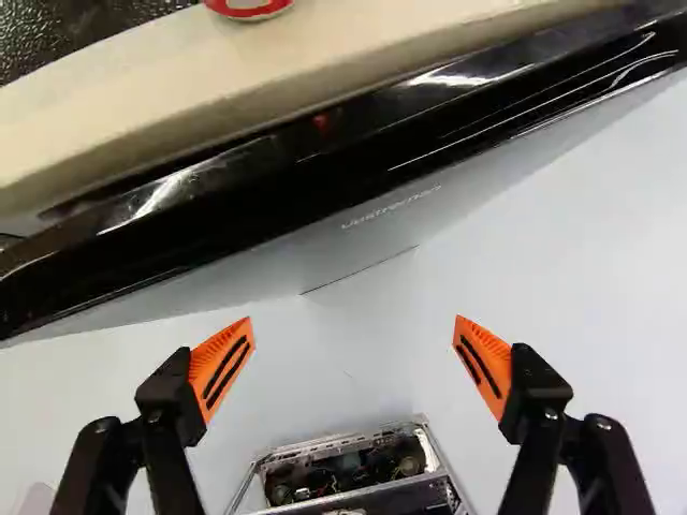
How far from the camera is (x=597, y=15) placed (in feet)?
0.40

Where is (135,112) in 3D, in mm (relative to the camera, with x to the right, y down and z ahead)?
(-93, -66, 106)

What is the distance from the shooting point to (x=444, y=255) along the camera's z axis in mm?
909

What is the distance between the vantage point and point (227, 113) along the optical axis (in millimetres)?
114

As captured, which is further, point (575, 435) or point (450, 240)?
point (450, 240)

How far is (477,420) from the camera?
2.822 ft

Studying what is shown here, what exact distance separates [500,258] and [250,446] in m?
1.07

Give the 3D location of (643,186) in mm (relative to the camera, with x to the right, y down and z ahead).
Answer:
(1087, -311, 929)

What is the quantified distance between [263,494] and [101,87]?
100.2cm

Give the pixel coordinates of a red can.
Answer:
(248, 8)

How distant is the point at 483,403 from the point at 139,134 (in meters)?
1.06

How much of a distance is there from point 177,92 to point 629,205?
1376 mm

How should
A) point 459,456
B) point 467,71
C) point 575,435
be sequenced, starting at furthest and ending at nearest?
point 459,456, point 467,71, point 575,435

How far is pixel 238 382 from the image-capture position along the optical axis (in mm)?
861

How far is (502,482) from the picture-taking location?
84.0 centimetres

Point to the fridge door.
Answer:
(353,141)

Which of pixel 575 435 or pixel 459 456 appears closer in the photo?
pixel 575 435

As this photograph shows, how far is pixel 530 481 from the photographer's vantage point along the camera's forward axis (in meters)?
0.08

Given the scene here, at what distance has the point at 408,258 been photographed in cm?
90.9
